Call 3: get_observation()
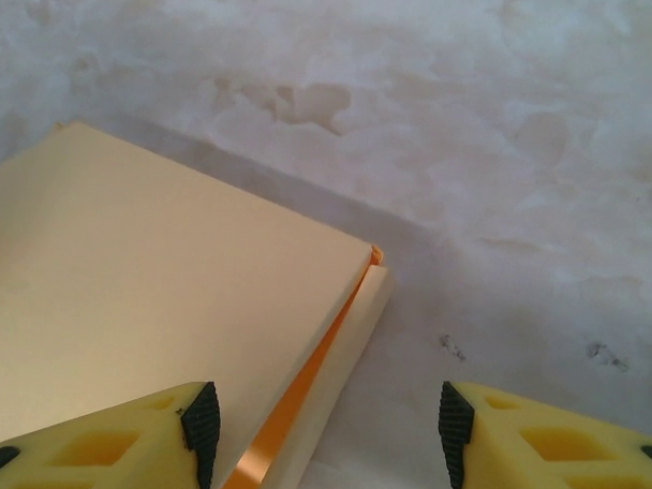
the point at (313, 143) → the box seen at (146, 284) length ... 10.8 cm
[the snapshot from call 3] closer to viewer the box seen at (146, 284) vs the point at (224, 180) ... The box seen at (146, 284)
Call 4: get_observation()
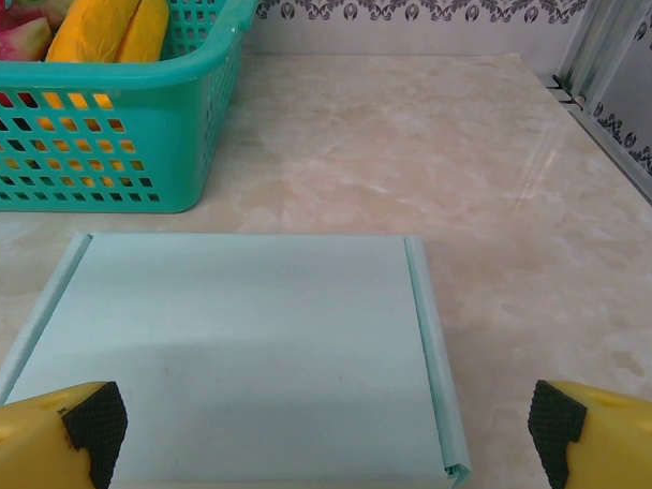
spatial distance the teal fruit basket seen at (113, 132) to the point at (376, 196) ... 15.6 cm
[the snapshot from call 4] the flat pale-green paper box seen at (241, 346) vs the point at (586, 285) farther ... The point at (586, 285)
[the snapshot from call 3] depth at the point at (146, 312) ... 11.8 cm
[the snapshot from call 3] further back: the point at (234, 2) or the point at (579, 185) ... The point at (234, 2)
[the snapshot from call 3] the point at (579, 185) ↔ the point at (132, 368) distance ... 17.4 cm
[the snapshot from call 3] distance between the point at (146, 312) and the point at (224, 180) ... 9.8 cm
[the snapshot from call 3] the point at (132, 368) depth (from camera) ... 11.1 cm
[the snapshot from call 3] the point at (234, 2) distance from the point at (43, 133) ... 13.1 cm
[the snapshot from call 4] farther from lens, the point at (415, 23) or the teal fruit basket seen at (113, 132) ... The point at (415, 23)
